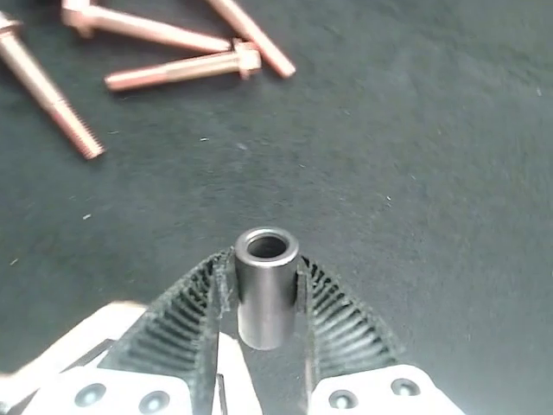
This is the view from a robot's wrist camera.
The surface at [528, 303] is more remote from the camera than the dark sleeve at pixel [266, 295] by 14.7 cm.
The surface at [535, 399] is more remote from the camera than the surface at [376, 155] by 3.8 cm.
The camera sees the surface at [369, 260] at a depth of 24.2 cm.
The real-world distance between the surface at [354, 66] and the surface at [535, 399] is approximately 26.5 cm.
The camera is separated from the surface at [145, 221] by 21.4 cm.
